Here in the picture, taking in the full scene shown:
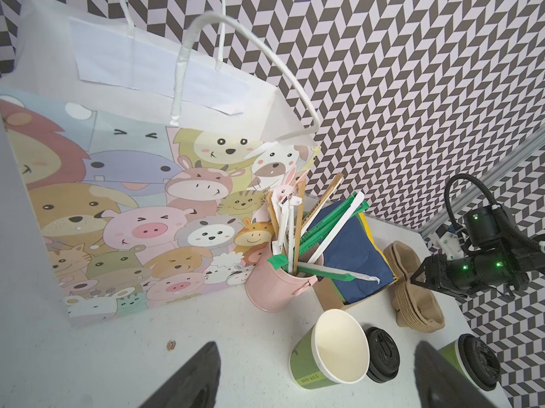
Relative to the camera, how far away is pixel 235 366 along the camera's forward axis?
0.326 metres

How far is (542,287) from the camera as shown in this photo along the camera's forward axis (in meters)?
0.484

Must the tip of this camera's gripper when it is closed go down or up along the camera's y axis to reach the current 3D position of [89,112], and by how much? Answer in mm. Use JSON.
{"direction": "up", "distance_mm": 100}

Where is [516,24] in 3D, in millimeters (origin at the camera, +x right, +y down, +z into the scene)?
(492, -344, 412)

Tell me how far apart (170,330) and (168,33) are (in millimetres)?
436

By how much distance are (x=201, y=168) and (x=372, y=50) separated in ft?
1.437

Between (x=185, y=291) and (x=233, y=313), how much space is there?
0.082 m

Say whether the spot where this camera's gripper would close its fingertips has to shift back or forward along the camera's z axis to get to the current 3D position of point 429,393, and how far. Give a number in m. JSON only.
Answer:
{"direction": "back", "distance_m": 0.024}

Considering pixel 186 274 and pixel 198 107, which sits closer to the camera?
pixel 198 107

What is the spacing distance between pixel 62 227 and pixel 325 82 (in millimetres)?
465

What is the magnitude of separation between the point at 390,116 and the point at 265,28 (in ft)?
1.086

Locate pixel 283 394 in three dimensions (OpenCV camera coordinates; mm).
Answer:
(17, 263, 323)

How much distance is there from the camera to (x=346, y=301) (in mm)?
418

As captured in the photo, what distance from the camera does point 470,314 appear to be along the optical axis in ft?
2.038

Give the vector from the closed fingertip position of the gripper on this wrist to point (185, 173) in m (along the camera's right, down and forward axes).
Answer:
(-0.081, -0.078, 0.104)

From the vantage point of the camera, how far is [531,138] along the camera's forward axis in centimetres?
58.1

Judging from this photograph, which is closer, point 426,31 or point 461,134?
point 426,31

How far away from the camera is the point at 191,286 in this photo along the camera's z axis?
343mm

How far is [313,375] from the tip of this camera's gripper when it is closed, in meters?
0.260

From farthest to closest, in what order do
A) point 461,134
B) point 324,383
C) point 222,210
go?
point 461,134, point 324,383, point 222,210

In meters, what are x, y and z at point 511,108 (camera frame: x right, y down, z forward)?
(0.626, -0.239, 0.526)

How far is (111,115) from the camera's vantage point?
0.143m

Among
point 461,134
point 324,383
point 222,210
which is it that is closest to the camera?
point 222,210

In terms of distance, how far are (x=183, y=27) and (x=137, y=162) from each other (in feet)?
1.148

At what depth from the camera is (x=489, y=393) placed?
45.8cm

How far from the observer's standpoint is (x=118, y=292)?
28.1 centimetres

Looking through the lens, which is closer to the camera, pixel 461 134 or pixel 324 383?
pixel 324 383
